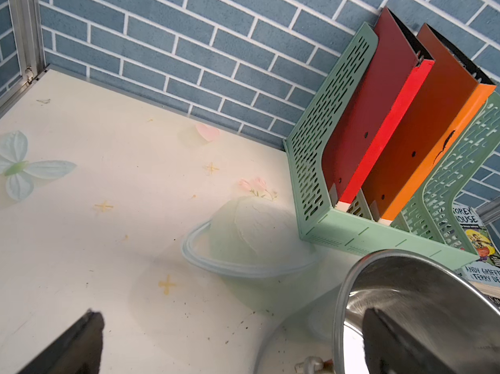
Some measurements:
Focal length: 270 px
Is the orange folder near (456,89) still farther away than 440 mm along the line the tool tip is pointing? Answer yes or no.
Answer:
No
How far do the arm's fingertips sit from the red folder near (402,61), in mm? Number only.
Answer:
343
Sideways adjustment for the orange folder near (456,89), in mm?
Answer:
271 to the right
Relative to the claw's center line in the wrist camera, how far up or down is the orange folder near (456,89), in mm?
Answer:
15 up
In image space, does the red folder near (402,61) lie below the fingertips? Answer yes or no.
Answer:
No
